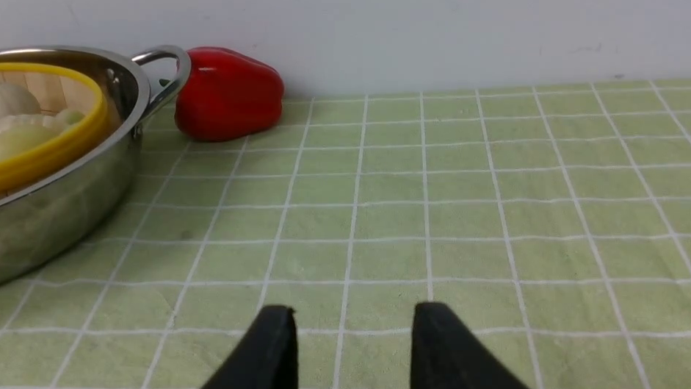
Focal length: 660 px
Query: From the camera, how far is point <630, 367> in mm? Just the number.
Result: 319
Query: I need the depth offset of point <559, 98> relative to point <108, 328>, please. Answer in mm. Just the number.
Result: 200
Query: Please compute the straight-line distance between point <407, 284> and point <348, 289>. Answer in mm. Just the number.
Result: 33
Query: Is point <554, 148> in front of point <407, 284>, as seen from the camera?
Result: No
Query: How far is point <67, 267> from point <108, 328> in mm? Just the number.
Result: 69
Query: In three-dimensional space, how far apart are point <559, 98> and point <630, 367> in mm? Just the number.
Result: 299
Query: how far away is point <348, 289> from the camera in this shot
Answer in mm. Just the number.
Result: 379
